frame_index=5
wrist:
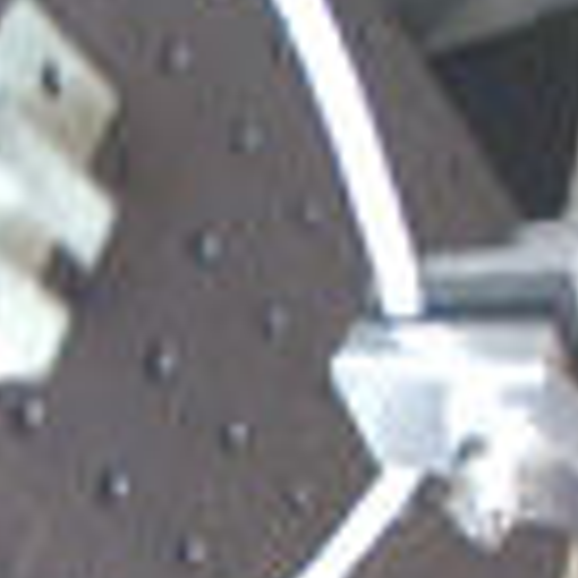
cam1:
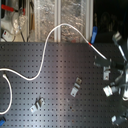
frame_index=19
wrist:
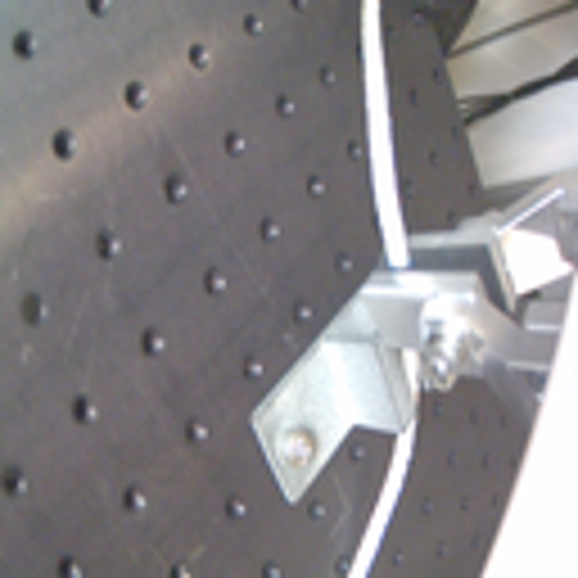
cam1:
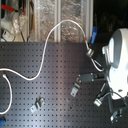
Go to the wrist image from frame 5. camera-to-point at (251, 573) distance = 22.4 cm.
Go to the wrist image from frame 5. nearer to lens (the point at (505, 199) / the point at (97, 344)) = The point at (97, 344).
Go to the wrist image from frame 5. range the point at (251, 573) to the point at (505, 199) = 13.9 cm.
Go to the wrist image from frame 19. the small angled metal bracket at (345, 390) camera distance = 17.3 cm.
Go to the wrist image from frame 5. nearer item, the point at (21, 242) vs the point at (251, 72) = The point at (21, 242).
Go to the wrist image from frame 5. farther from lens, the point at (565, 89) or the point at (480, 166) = The point at (565, 89).
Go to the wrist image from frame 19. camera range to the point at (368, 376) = 15.9 cm.
